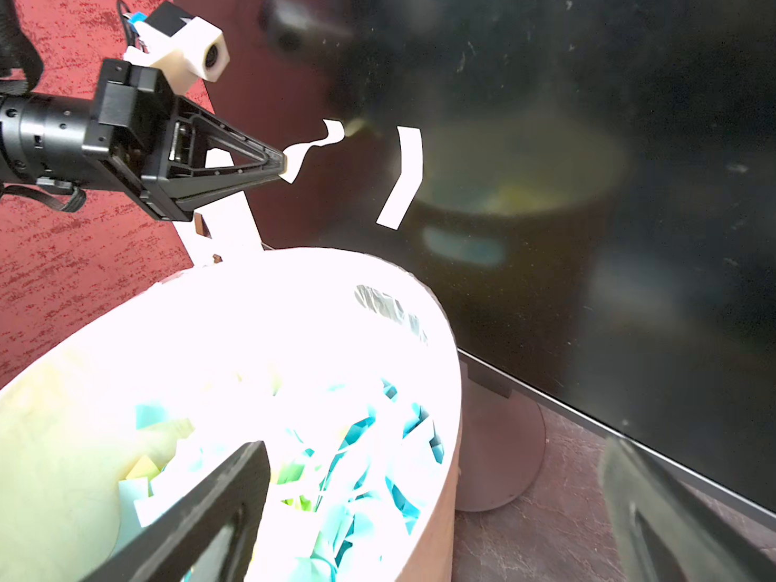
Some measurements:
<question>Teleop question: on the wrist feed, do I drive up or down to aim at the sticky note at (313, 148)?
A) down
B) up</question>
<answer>B</answer>
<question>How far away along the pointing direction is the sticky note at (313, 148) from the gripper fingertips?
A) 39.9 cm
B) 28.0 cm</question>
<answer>B</answer>
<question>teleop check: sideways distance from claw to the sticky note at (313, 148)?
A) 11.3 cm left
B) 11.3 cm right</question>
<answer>A</answer>
